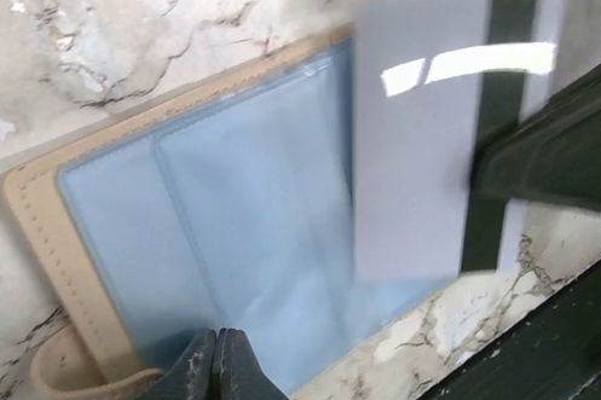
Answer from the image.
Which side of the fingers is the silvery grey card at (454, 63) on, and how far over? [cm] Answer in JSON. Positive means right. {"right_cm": 6.7}
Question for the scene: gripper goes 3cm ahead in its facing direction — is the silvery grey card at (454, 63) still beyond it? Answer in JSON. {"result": true}
